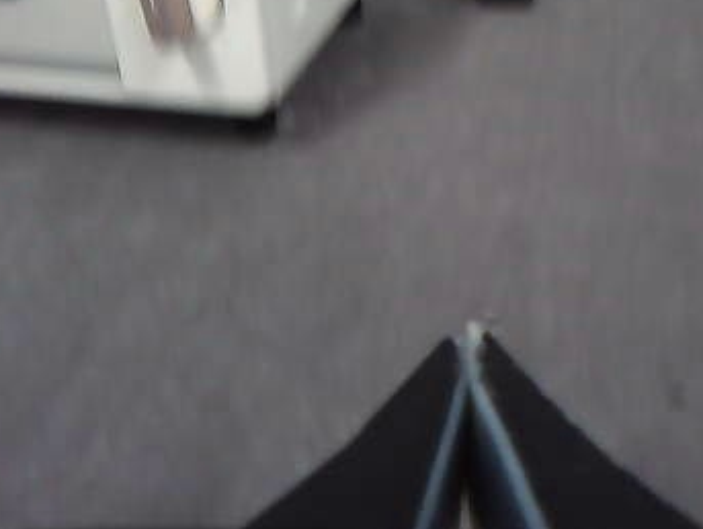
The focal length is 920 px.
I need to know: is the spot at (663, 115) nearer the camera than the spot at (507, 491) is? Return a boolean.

False

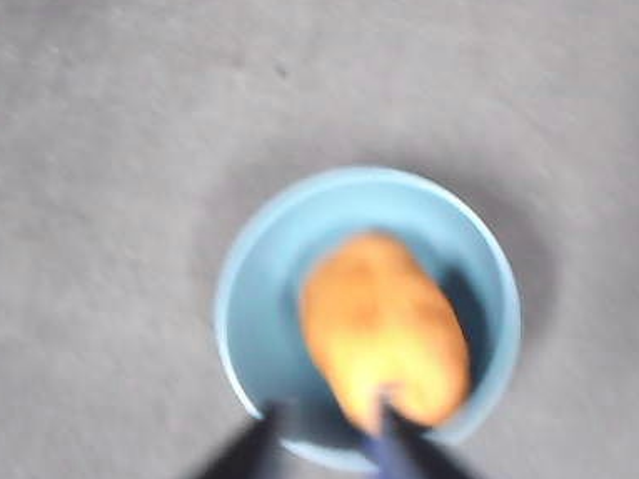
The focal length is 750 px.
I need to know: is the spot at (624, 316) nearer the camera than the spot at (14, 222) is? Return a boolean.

True

